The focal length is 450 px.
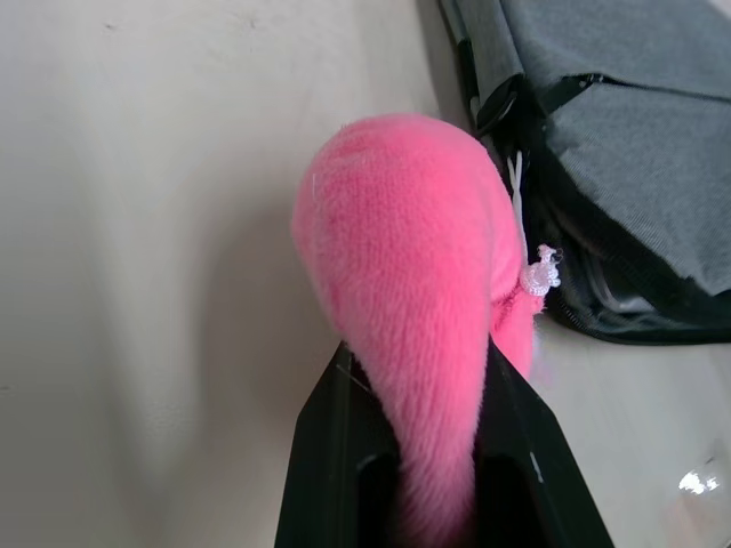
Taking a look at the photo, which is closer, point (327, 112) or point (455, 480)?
point (455, 480)

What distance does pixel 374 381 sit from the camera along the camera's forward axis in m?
0.062

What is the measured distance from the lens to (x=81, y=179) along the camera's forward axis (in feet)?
0.377

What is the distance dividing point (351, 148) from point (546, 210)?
0.392 feet

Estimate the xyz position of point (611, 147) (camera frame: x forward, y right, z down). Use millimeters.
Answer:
(175, 95, -48)

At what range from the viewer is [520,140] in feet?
0.576

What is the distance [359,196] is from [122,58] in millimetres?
107

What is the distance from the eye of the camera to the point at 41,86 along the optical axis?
0.119 m

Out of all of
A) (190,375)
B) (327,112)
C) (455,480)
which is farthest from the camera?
(327,112)

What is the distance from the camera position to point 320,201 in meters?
0.073

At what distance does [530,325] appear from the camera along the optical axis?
0.382 feet

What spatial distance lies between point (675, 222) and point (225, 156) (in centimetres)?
17.1

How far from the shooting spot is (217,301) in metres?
0.119

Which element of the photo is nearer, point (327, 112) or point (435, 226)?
point (435, 226)

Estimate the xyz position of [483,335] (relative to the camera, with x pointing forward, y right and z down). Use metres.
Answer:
(0.065, 0.017, 0.009)

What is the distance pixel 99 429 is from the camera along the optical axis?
99 mm

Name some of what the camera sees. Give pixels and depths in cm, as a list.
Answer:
- plush toy [411, 252]: 6.2 cm

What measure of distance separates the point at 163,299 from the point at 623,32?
8.80 inches
